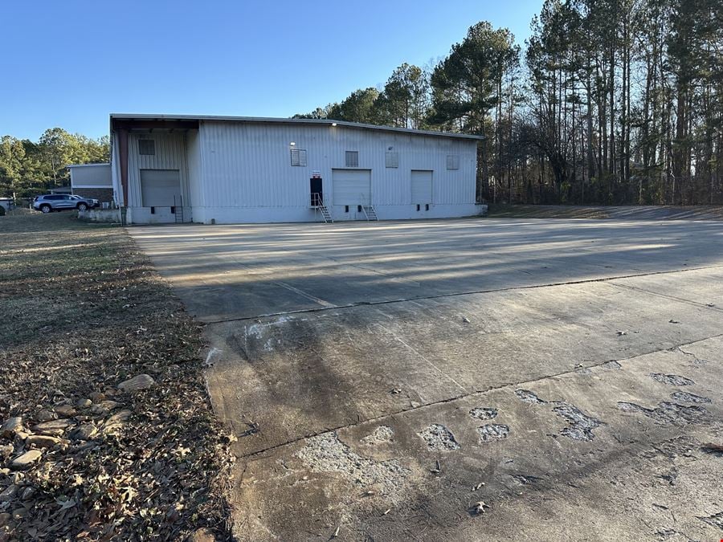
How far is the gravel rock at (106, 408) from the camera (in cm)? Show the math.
Edge pixels: (90, 412), (117, 403)
True size ~ 17.4 cm
Size in pixels = sqrt((117 - 90)**2 + (412 - 403)**2) = 28 px
Focal length ~ 460 px
Distance = focal length * true size / size in pixels = 460 * 17.4 / 28 = 285.9 cm
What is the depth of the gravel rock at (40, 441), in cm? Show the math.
Edge pixels: (25, 440), (60, 441)
True size ~ 18.9 cm
Size in pixels = sqrt((60 - 25)**2 + (441 - 440)**2) = 35 px
Distance = focal length * true size / size in pixels = 460 * 18.9 / 35 = 248.4 cm
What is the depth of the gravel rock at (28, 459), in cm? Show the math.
Edge pixels: (12, 468), (41, 451)
True size ~ 16.9 cm
Size in pixels = sqrt((41 - 12)**2 + (468 - 451)**2) = 34 px
Distance = focal length * true size / size in pixels = 460 * 16.9 / 34 = 228.6 cm
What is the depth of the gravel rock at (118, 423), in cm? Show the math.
Edge pixels: (104, 433), (129, 410)
True size ~ 19.6 cm
Size in pixels = sqrt((129 - 104)**2 + (433 - 410)**2) = 34 px
Distance = focal length * true size / size in pixels = 460 * 19.6 / 34 = 265.2 cm
